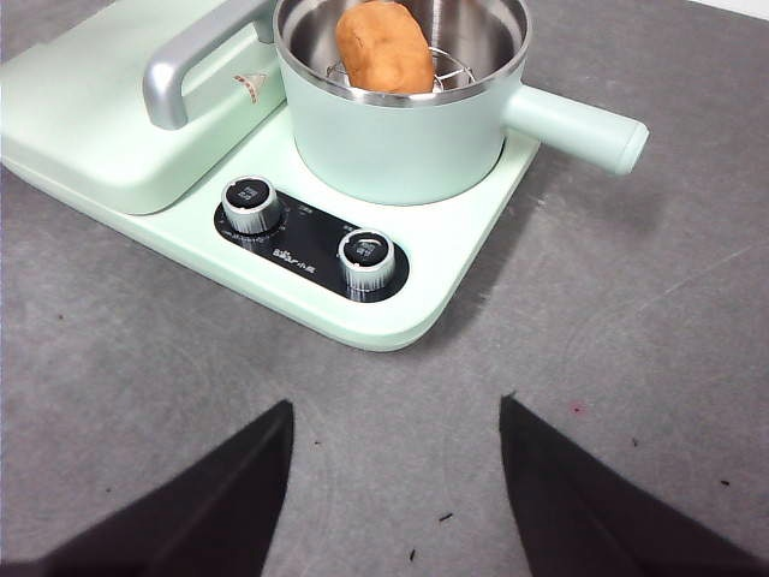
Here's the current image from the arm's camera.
From the camera's view, which way, left or right, would the lid at pixel (x=78, y=129) need to slide to meet the gripper?
right
If the camera pans steadily, which direction, right or left, keeps the lid at pixel (x=78, y=129) in view the longest?
left
